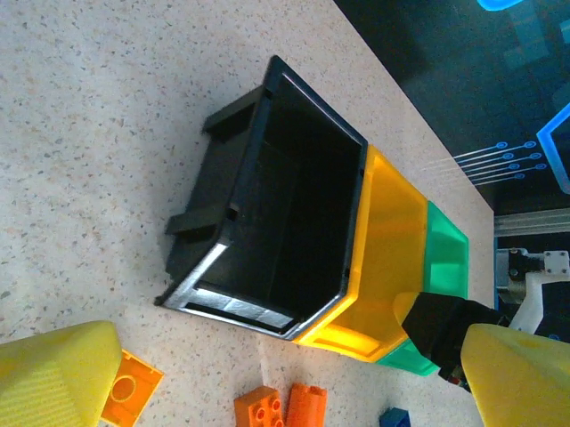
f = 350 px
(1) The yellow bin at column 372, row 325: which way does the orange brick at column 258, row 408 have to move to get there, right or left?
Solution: right
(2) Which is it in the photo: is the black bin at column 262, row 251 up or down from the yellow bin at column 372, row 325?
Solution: up
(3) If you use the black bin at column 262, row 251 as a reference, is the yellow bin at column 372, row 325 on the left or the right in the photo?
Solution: right
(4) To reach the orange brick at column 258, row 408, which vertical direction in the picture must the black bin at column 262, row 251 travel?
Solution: down
